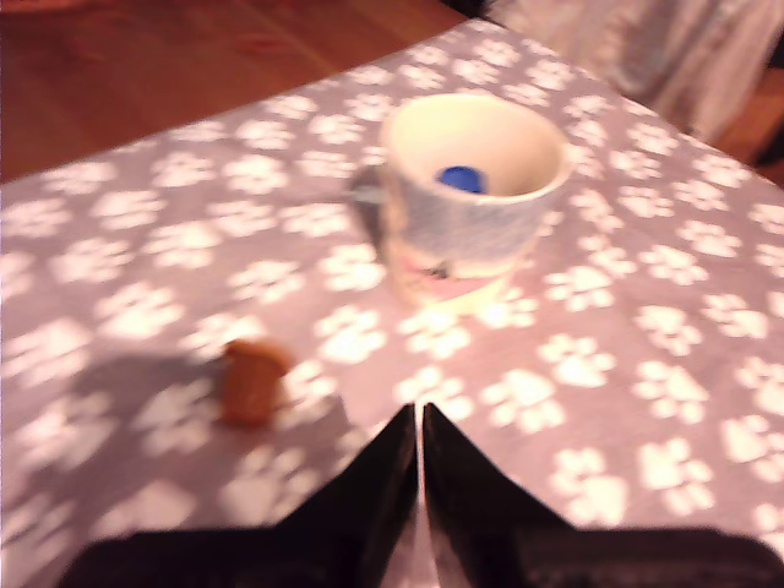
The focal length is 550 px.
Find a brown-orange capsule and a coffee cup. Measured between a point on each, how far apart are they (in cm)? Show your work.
Brown-orange capsule: at (252, 379), depth ≈ 21.9 cm
Coffee cup: at (471, 196), depth ≈ 21.7 cm
Gap across the image ≈ 11.2 cm
Depth gap = 21.9 - 21.7 = 0.2 cm
Total distance = sqrt(gap across the image^2 + depth gap^2) = sqrt(11.2^2 + 0.2^2) = 11.2 cm
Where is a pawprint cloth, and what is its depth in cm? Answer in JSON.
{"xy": [637, 404], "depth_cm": 25.3}
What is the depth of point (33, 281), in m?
0.264
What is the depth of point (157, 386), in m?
0.233
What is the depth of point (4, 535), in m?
0.191
